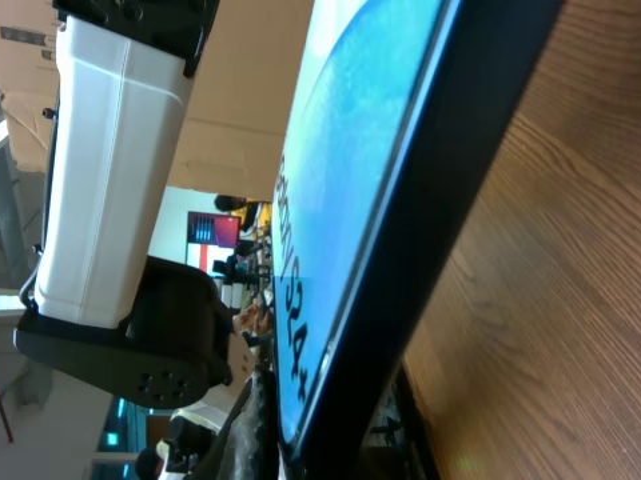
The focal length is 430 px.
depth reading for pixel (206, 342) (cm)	37.8
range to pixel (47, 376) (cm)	430.0
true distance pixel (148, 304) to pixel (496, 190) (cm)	35.0
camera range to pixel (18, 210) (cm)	389.9
